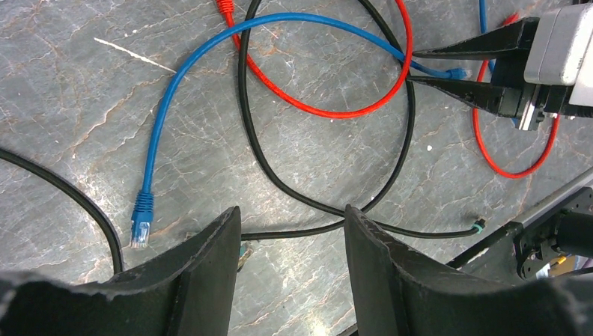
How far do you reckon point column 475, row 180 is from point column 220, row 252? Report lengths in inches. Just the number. 16.1
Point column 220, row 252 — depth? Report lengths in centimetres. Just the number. 10.2
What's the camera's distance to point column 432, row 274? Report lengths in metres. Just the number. 0.074
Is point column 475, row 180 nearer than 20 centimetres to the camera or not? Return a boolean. false
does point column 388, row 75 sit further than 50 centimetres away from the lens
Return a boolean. false
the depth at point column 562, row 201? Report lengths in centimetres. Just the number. 49.9
